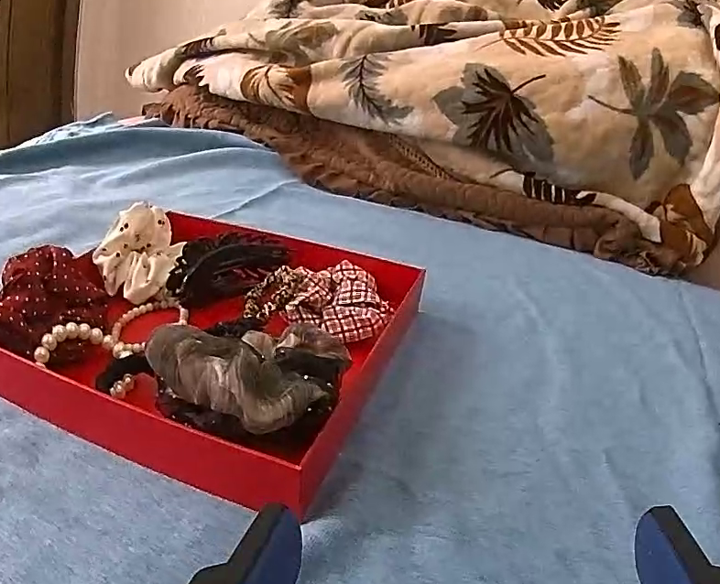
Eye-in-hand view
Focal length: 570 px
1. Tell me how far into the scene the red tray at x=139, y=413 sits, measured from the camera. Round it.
24cm
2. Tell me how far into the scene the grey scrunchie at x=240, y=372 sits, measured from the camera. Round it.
23cm
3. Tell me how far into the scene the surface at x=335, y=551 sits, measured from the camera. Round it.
22cm
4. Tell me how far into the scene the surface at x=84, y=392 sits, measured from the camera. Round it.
25cm
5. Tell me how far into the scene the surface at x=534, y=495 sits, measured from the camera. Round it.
27cm
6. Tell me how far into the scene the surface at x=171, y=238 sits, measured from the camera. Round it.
48cm
